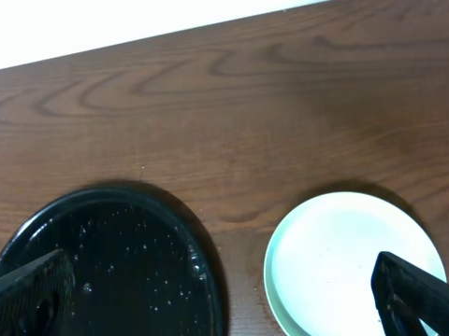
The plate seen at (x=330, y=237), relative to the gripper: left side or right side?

Right, I think.

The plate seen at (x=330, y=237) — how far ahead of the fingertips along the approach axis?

Estimated 22.0 cm.

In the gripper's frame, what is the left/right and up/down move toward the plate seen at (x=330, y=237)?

Shift 13.1 cm right and 15.4 cm down.

